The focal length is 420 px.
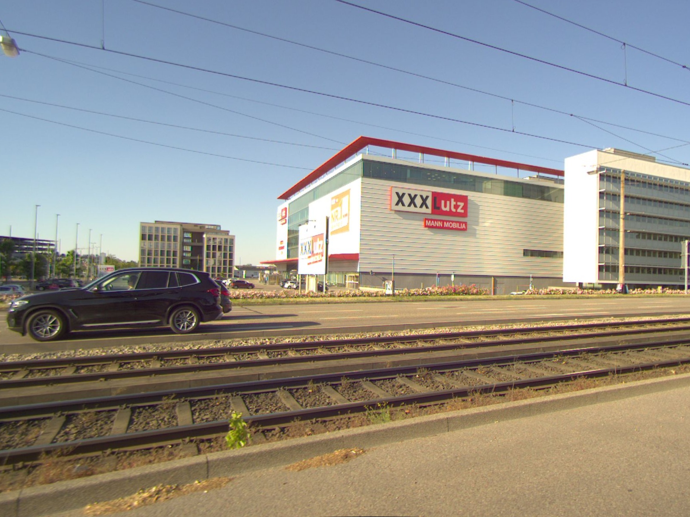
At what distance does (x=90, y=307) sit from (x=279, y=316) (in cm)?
545

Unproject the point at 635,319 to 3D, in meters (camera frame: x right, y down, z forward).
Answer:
(10.24, 2.08, 14.26)

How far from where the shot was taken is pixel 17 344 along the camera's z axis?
8854mm

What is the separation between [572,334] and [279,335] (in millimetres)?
7641

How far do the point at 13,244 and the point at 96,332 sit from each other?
291 feet

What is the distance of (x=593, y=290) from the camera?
121 ft

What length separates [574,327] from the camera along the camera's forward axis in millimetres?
12716

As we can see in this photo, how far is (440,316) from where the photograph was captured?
14.4 m

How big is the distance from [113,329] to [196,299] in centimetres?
201

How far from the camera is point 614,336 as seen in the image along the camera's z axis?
10.2 metres

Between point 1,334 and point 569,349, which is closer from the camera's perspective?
point 569,349

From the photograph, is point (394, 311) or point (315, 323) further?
point (394, 311)

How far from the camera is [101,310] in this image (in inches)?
412

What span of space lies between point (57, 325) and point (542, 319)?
13.8m

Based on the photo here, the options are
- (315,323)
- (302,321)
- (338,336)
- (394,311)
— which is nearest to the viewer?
(338,336)

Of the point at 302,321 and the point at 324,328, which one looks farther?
the point at 302,321

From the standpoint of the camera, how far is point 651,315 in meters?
16.0

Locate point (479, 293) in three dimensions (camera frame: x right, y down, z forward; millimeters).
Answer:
(10111, 2529, 31329)

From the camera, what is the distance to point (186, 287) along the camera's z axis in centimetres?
1127

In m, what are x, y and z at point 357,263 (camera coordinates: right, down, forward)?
(2.37, 0.96, 79.44)

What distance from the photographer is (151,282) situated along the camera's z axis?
11.2 meters

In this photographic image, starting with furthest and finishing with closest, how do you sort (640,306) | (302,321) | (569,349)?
(640,306) > (302,321) > (569,349)

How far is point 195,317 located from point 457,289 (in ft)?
93.9
